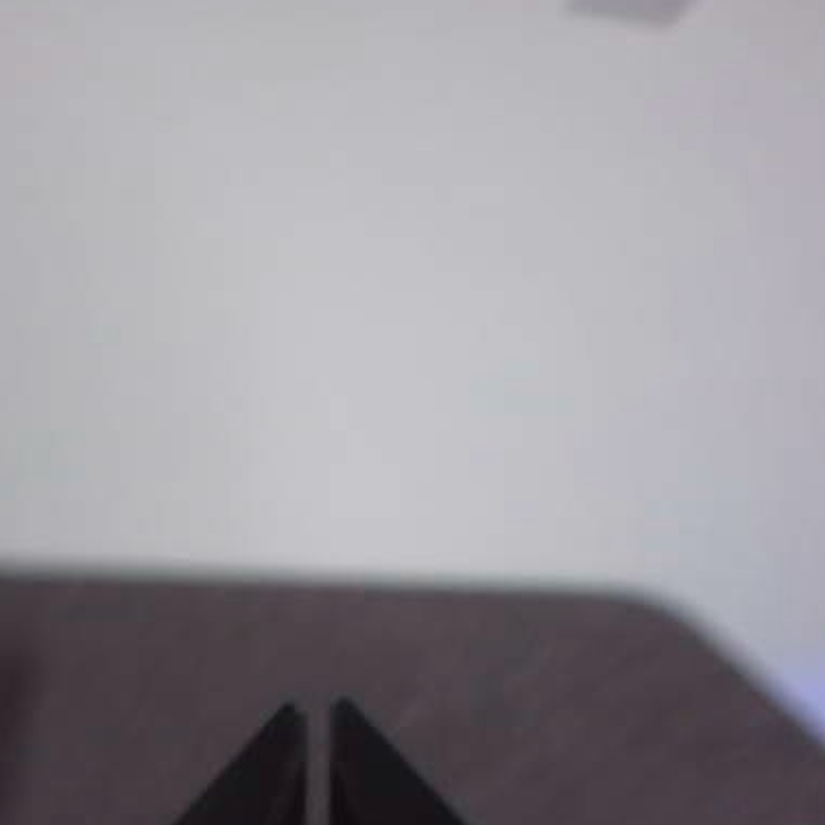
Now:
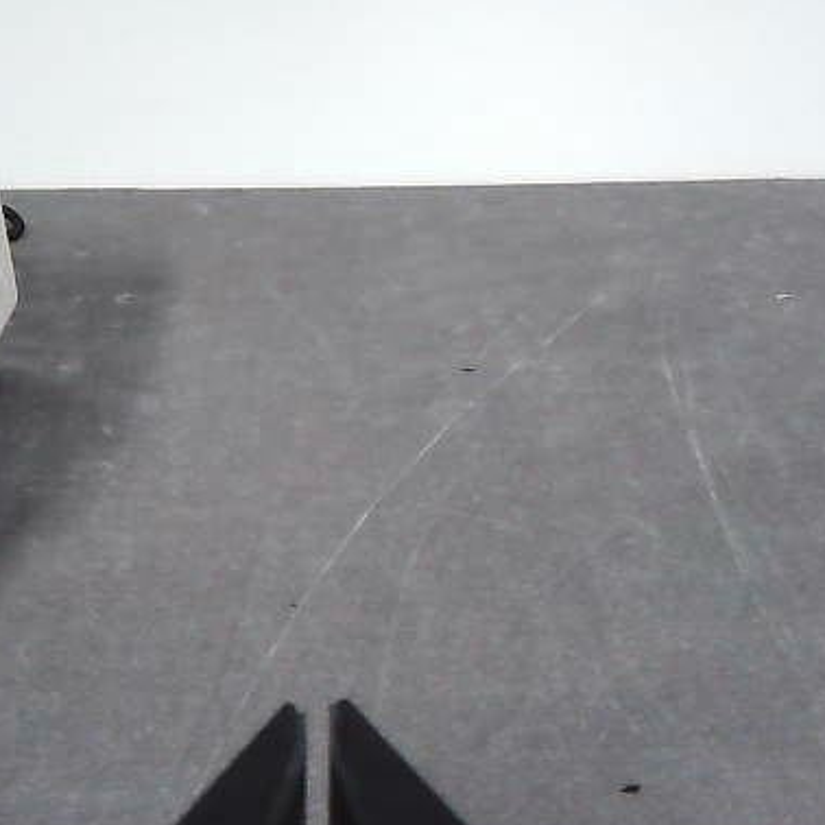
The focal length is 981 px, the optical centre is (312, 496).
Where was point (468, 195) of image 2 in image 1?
[308, 584]
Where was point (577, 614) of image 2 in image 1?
out of view
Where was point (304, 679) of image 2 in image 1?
out of view
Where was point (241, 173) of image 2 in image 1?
[110, 553]
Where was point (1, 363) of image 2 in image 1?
out of view
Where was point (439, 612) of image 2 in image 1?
out of view
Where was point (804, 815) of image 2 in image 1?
out of view
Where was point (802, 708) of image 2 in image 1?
out of view
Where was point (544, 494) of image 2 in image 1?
out of view
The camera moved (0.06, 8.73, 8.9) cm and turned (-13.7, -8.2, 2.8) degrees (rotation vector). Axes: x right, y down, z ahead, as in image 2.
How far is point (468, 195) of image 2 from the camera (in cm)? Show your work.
Match in image 1: (308, 584)
Lens distortion: small
With the camera's turn undone = (308, 584) rotated by (13.7, 8.2, -2.8) degrees = (449, 344)
Shift in y = 344 - 195 = 149 px
Pixels from centre = 344 - 496 = -152 px
Depth = (focal length × move down - pixels from centre × move ahead) / shift = (981 × 8.73 - (-152) × 8.9) / 149 = (8564.13 - (-1352.8)) / 149 = 9916.93 / 149 = 66.6 cm
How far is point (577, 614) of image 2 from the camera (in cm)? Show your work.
Match in image 1: out of view, so can't triangulate
Estimated depth ≈ 30.9 cm
